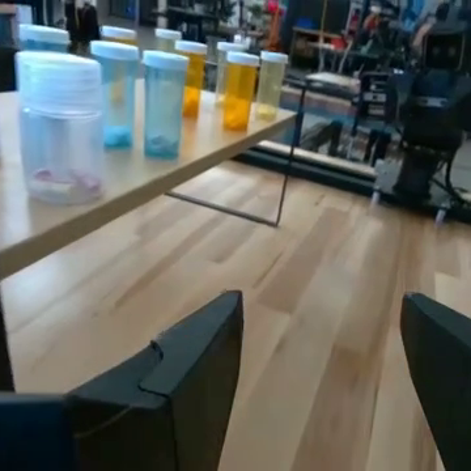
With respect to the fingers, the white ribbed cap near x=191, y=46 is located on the left.
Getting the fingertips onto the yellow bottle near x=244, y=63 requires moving 5.0 cm to the left, 7.2 cm up and 27.1 cm forward.
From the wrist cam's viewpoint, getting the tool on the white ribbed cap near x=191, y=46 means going up.
